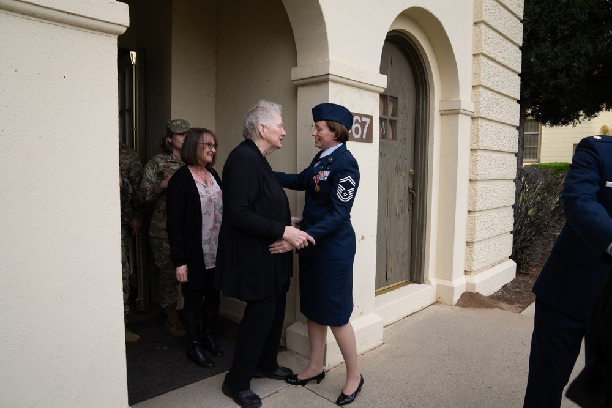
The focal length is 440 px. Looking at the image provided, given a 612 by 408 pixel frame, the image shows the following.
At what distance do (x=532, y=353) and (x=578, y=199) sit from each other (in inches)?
34.3

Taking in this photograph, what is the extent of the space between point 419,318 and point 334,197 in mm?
2322

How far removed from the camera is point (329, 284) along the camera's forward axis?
2752mm

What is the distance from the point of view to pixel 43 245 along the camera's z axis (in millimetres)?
1859

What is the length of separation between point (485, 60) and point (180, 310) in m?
4.31

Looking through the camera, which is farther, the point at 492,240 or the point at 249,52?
the point at 492,240

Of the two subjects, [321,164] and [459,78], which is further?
[459,78]

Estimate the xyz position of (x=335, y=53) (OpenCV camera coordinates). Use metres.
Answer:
(0.21, -1.09, 3.15)

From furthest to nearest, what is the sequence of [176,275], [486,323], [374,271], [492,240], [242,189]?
1. [492,240]
2. [486,323]
3. [374,271]
4. [176,275]
5. [242,189]

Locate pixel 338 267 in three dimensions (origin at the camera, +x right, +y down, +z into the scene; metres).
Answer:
(0.21, 0.40, 2.75)

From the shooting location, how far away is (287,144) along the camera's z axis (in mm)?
3508

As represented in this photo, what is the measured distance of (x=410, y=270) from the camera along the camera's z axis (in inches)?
193

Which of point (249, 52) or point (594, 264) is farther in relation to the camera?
point (249, 52)

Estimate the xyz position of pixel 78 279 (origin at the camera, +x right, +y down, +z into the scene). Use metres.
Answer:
(-1.02, 0.34, 1.97)

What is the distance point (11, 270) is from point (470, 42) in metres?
4.85

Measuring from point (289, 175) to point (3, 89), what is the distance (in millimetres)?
1838

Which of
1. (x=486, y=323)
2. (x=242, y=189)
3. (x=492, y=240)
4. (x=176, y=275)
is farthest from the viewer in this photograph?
(x=492, y=240)

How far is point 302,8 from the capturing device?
3062mm

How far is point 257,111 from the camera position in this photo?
108 inches

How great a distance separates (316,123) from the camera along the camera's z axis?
9.27ft

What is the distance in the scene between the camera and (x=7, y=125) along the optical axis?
175 centimetres

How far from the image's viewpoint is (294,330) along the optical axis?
3.40 meters

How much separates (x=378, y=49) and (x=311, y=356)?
7.98 feet
